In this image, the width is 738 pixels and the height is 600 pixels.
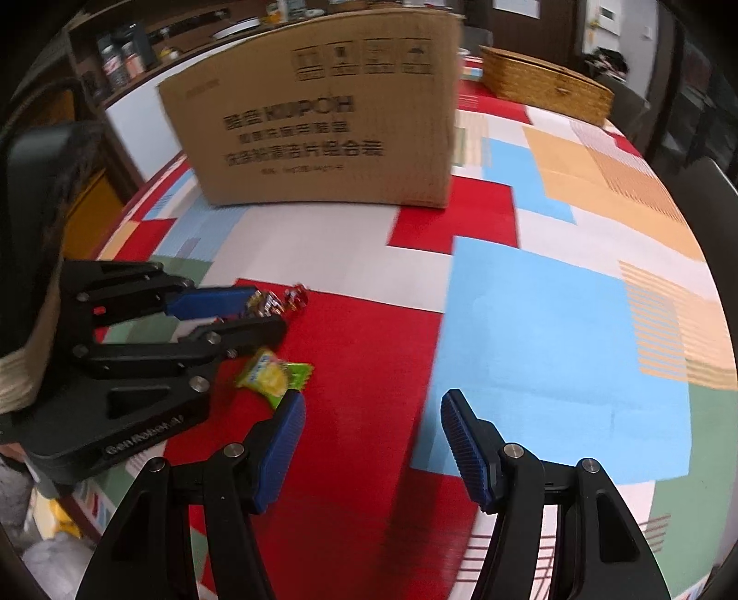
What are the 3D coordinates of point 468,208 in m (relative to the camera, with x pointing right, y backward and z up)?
(0.076, -0.206, 0.087)

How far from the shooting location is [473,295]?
16.7 centimetres

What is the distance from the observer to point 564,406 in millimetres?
127

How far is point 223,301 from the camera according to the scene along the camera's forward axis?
0.146m

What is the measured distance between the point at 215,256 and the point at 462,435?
224 millimetres

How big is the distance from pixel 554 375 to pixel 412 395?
84 millimetres

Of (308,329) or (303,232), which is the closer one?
(308,329)

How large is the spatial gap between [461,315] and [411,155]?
0.109 meters

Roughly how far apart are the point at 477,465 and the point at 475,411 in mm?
66

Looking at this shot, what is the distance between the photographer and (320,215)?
21.6cm

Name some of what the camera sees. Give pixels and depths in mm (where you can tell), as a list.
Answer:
- candy [272, 303]: 160 mm
- cardboard box [323, 111]: 144 mm
- wicker basket [544, 83]

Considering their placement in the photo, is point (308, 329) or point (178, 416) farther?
point (308, 329)

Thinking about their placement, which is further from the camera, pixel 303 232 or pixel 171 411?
pixel 303 232

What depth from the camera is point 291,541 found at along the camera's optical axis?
108 mm

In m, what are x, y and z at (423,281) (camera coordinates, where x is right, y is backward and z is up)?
(0.032, -0.175, 0.023)

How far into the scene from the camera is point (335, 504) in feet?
0.385

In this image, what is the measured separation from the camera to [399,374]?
14.8cm

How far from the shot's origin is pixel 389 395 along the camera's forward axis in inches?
5.63
